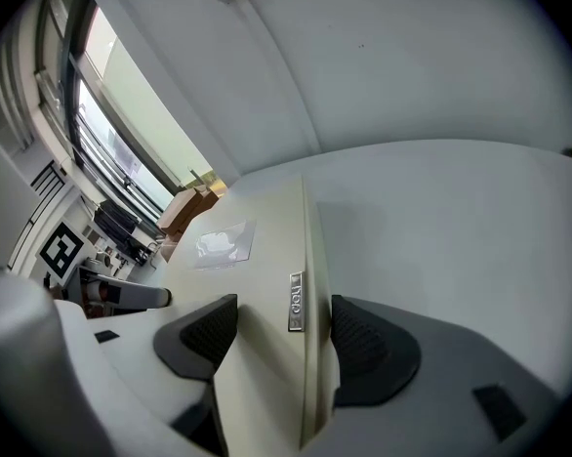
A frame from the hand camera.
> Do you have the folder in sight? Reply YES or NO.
YES
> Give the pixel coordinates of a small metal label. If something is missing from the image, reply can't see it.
296,301
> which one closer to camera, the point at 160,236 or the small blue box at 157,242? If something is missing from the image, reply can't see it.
can't see it
